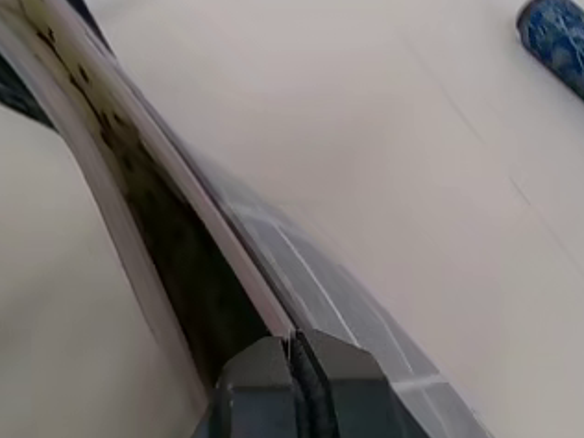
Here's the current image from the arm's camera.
Query: Is the point at (328, 352) more than 100 millimetres from where the picture was taken?
Result: no
Query: ok so the point at (320, 353) and the point at (501, 185), which one is further away from the camera in this shot
Result: point at (501, 185)
Query: Between the point at (320, 353) and the point at (24, 355), what's the distance? In mm, please. Leave out the unit.
Result: 146
Query: Let me check the distance from the point at (573, 58) to the point at (581, 193). In mm, please. Leave out the unit.
Result: 114
